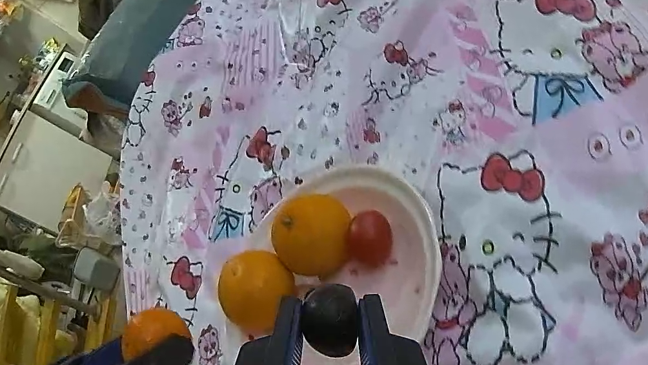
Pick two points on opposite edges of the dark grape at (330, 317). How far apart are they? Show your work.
Real span ≈ 2.3 cm
Edges: (330, 283), (330, 356)
Span in the image = 356 − 283 = 73 px
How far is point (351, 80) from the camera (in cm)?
35.8
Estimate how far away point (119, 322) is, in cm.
144.2
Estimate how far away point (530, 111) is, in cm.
23.6
